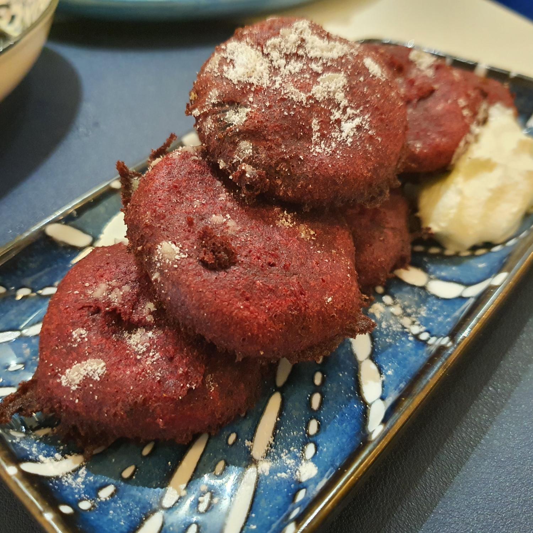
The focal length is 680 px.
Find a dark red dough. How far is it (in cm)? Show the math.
Location: (242, 265)
Edge pixels: (134, 194), (355, 333)
Span in pixels = sqrt((355 - 134)^2 + (333 - 194)^2) = 261 px
True span: about 6.0 cm
Depth = focal length * true span / span in pixels = 680 * 6.0 / 261 = 15.6 cm
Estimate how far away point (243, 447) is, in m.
0.160
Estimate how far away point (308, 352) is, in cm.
16.0
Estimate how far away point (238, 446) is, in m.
0.160
